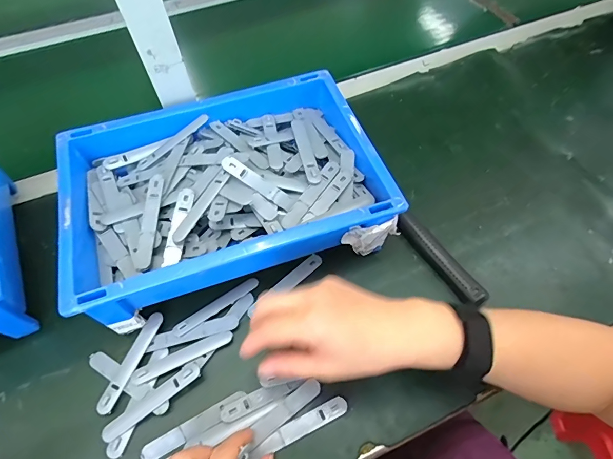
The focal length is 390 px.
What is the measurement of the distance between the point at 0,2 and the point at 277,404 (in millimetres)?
773

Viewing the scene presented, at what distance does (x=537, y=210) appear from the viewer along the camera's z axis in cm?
45.7

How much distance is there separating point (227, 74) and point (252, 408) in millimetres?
2210

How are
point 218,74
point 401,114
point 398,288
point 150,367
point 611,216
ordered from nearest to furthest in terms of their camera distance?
point 150,367, point 398,288, point 611,216, point 401,114, point 218,74

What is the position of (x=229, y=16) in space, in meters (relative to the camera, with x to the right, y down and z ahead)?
(-0.375, -1.038, 1.891)

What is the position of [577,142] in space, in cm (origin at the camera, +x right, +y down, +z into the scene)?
(35.9, -11.5, 51.4)

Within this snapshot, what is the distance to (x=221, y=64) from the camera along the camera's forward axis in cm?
218.6

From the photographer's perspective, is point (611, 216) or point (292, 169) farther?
point (611, 216)

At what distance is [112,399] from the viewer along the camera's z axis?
34.5 centimetres

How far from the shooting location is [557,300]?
15.73 inches

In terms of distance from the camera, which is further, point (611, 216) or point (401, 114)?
point (401, 114)

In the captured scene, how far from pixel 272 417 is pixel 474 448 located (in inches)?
11.50

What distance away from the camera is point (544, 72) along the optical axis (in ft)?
1.94

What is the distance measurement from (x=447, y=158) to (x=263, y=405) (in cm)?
37.4

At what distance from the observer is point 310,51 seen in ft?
6.57

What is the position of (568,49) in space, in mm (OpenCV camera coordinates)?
(417, -287, 618)

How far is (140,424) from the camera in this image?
1.110 ft

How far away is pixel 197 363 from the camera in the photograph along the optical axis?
0.36 metres

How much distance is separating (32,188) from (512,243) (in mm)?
578

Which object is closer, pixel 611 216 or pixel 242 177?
pixel 242 177

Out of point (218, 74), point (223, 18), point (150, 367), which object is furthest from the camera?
point (218, 74)

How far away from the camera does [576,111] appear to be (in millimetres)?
558

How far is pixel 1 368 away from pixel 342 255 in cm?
35.0
